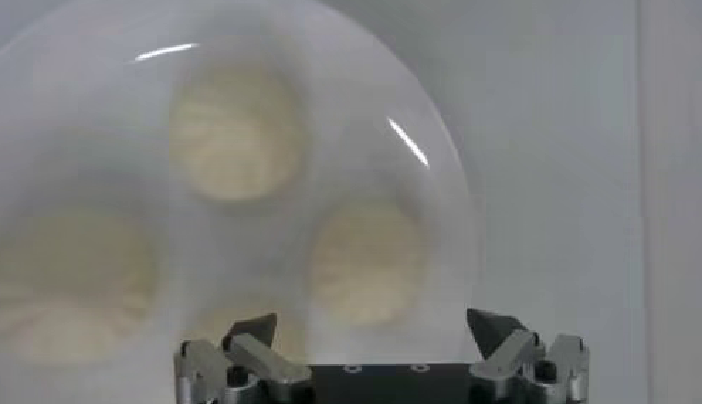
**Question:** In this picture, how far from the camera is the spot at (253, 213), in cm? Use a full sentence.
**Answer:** The estimated depth of the spot at (253, 213) from the camera is 29.2cm.

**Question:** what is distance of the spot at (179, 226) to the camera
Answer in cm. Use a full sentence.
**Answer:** The estimated depth of the spot at (179, 226) from the camera is 27.7cm.

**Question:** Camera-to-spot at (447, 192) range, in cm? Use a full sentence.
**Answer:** Seen from the camera, the spot at (447, 192) lies at a depth of 33.8cm.

